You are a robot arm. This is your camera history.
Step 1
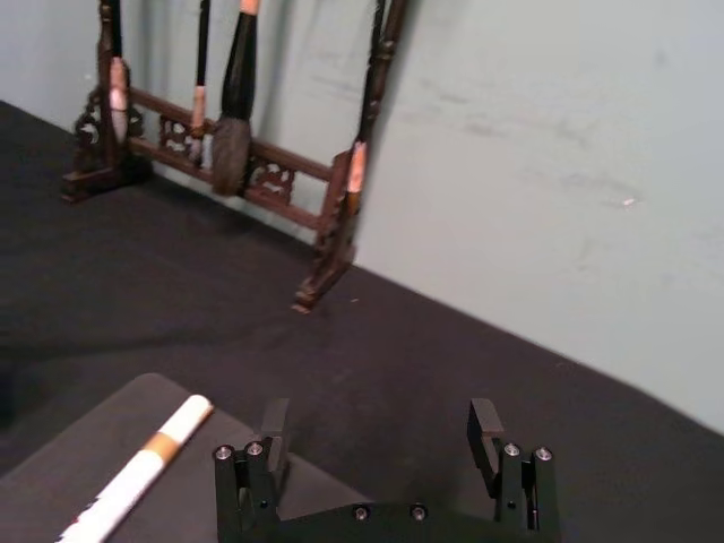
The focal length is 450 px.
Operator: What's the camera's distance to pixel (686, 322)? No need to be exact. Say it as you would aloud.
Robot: Thirty-four centimetres
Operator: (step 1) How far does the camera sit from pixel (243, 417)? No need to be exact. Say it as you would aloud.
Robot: Twenty-seven centimetres
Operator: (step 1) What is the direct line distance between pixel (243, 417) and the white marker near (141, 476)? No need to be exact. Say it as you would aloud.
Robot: Seven centimetres
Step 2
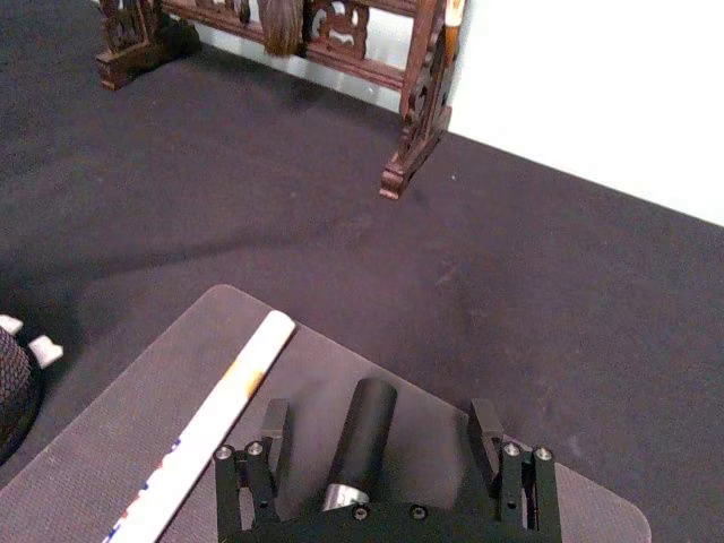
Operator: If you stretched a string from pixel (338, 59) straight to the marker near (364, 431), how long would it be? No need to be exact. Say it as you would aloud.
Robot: Twenty-four centimetres
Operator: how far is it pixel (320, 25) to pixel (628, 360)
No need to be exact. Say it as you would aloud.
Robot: Twenty-seven centimetres
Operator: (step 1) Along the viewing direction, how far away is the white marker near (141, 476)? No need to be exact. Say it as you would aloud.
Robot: Twenty-two centimetres
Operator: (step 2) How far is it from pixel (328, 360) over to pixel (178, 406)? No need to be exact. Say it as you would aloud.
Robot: Seven centimetres
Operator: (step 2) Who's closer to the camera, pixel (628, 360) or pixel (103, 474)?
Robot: Pixel (103, 474)
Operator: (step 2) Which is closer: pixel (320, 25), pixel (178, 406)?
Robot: Pixel (178, 406)
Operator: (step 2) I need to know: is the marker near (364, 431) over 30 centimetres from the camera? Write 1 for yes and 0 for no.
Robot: 0
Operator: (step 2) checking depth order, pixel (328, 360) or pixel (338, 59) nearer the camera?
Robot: Pixel (328, 360)
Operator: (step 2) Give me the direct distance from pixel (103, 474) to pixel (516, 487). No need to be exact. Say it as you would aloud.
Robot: Sixteen centimetres
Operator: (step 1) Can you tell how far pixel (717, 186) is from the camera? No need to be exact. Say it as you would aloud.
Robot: Thirty centimetres
